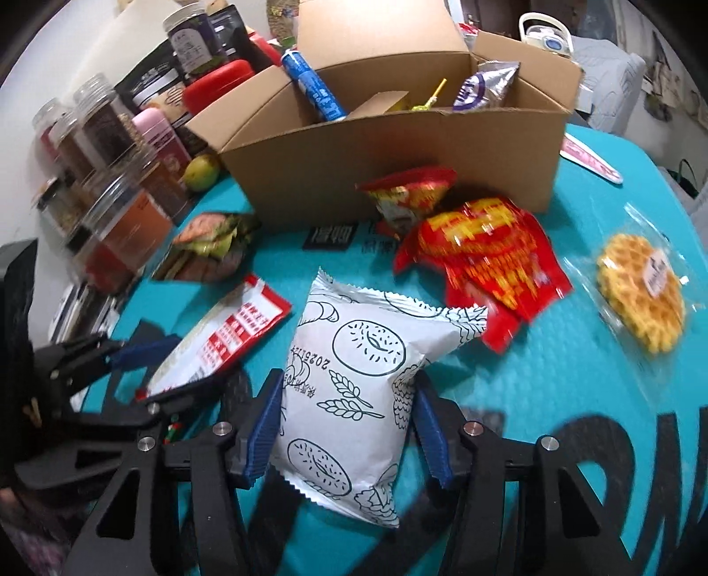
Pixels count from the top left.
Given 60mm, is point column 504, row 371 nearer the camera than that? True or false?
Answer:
False
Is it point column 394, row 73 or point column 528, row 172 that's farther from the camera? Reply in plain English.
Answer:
point column 394, row 73
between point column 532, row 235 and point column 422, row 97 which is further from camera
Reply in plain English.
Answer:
It's point column 422, row 97.
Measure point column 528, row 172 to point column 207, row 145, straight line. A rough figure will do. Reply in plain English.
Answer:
429mm
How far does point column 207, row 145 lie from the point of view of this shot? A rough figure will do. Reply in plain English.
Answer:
I'd say 338mm.
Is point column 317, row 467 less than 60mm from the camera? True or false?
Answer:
False
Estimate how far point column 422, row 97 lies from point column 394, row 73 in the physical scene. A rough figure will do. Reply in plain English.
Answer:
Best guess: 50mm.
